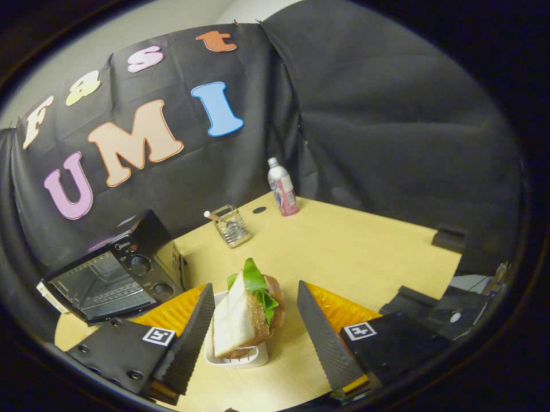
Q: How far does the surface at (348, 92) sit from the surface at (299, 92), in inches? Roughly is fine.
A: 12 inches
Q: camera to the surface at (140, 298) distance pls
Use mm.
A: 271 millimetres
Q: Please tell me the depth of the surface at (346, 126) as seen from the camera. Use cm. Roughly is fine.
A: 76 centimetres
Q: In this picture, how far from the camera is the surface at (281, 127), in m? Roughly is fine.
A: 0.88 metres
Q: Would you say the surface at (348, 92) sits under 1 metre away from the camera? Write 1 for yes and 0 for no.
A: 1
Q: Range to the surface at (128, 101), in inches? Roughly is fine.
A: 20 inches
